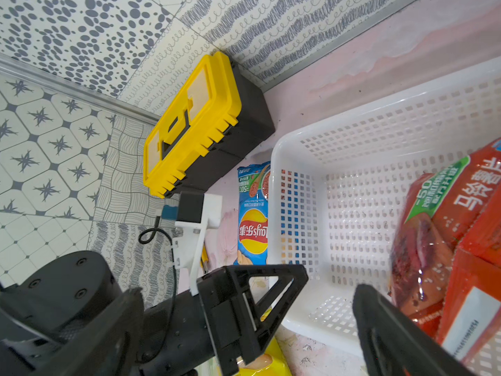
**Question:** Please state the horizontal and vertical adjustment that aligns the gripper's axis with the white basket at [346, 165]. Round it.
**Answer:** 17 centimetres to the right, 9 centimetres down

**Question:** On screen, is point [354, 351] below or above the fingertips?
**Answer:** Below

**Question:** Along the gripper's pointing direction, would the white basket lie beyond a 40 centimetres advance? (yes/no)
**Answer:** No

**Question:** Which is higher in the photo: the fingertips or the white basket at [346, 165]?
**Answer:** The white basket at [346, 165]

